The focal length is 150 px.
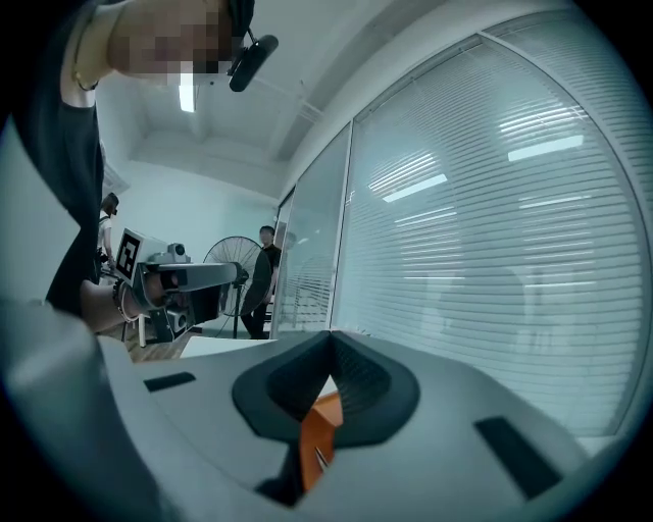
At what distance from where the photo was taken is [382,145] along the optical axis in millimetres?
687

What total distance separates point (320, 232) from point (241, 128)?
263.0 cm

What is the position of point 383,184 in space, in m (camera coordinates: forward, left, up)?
(0.652, -0.235, 0.349)

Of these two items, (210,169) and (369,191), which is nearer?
(369,191)

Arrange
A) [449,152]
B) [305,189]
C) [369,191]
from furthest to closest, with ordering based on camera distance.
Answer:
1. [305,189]
2. [369,191]
3. [449,152]

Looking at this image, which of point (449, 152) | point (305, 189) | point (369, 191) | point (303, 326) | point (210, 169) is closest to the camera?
point (449, 152)

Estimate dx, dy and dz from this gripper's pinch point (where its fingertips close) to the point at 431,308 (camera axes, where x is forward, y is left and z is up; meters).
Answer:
(0.302, -0.306, -0.095)

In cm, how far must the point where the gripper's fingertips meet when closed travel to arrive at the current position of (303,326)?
102.0

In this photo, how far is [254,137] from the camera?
2.110 meters

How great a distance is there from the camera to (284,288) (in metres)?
1.470

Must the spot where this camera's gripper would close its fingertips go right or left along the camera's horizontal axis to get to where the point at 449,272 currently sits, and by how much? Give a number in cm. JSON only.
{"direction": "right", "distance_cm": 34.5}

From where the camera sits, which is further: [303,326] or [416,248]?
[303,326]

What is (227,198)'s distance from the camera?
7.023 ft

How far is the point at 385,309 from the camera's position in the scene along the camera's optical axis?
21.65 inches

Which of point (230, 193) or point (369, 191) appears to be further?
point (230, 193)

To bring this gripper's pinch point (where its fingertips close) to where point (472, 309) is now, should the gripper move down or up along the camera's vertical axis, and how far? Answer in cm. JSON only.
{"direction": "down", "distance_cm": 7.7}

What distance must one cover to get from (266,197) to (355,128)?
2054 mm

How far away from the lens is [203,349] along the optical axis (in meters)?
0.404

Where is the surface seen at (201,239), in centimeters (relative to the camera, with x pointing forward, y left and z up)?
(191.9, 198.0, 31.2)

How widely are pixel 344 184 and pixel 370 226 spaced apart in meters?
0.391

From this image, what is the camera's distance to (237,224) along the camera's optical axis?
2.229 metres

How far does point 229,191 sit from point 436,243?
9.434 feet

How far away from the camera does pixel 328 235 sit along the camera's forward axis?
94.5 centimetres

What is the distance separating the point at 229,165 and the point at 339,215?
2663 mm

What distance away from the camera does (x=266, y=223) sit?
98.34 inches

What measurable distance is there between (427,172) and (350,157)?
597 mm

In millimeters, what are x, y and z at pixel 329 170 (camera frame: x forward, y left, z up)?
(1117, 25, 701)
